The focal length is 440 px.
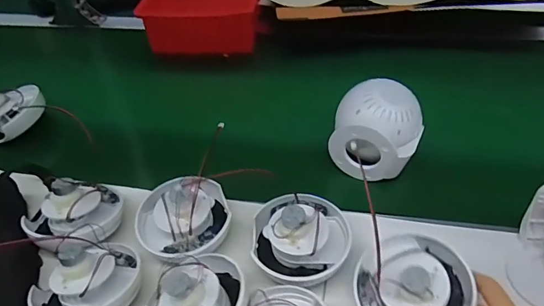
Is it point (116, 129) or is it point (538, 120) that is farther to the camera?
point (116, 129)

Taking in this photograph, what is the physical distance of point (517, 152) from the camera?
0.838 m

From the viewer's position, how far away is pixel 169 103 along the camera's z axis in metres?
1.084

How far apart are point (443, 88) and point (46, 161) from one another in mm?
720

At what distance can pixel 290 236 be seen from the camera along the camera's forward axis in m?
0.444

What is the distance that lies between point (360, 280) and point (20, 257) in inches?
13.47

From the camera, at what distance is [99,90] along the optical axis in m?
0.926

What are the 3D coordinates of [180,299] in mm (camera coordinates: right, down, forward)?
(-84, 134, 394)

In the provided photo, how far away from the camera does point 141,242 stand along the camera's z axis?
19.00 inches

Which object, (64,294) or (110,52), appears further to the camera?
(110,52)

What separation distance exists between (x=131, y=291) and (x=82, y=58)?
59.8 centimetres

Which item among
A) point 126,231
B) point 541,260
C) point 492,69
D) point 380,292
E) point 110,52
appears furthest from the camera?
point 110,52

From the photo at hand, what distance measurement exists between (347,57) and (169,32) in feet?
1.126

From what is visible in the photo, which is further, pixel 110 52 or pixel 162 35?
pixel 110 52

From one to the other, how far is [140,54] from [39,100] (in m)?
0.358

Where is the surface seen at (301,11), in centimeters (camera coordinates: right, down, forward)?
(4.8, -23.4, 73.6)

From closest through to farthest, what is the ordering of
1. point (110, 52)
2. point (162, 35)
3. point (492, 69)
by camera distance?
point (162, 35) → point (492, 69) → point (110, 52)

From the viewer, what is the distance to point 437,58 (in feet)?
2.791

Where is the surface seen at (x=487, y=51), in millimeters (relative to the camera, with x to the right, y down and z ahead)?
(399, -187, 822)

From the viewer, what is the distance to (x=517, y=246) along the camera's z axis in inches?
18.62

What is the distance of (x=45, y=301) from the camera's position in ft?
1.451

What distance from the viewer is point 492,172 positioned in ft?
2.811

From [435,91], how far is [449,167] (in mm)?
156
